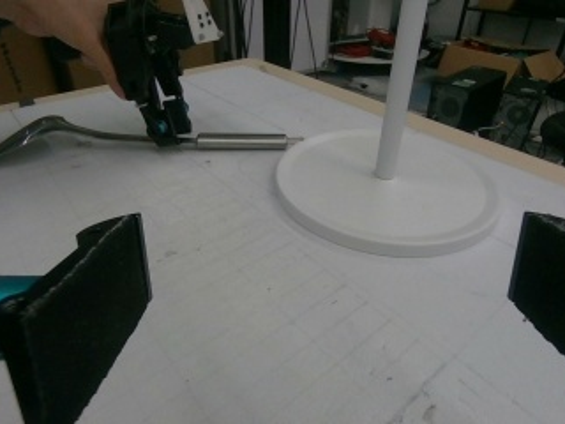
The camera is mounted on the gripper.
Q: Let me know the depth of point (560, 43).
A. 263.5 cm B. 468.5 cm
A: A
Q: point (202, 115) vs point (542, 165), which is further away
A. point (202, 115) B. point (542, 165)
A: A
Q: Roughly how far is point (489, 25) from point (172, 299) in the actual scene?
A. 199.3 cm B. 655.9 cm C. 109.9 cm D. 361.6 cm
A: D
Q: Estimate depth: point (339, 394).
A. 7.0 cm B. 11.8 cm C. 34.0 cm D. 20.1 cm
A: D
